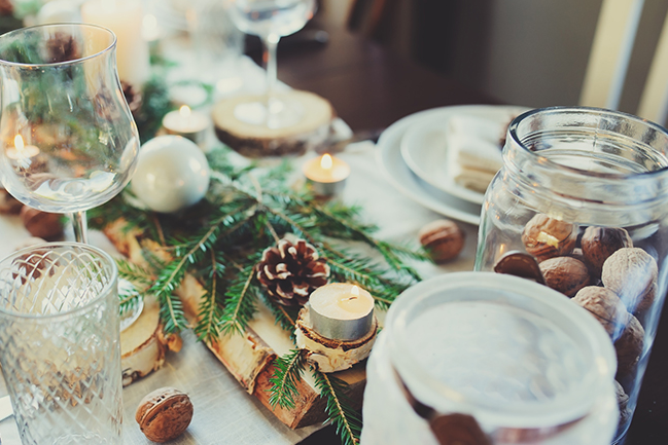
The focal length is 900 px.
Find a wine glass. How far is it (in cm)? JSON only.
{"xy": [62, 122], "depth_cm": 54.7}
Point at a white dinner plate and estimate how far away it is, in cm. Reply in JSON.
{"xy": [411, 179], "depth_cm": 69.5}
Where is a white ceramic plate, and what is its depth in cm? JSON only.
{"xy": [435, 146], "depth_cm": 73.3}
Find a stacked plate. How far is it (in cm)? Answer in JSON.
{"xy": [430, 159], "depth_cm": 71.6}
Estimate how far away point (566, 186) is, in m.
0.465
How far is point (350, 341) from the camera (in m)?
0.525
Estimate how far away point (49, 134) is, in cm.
54.8
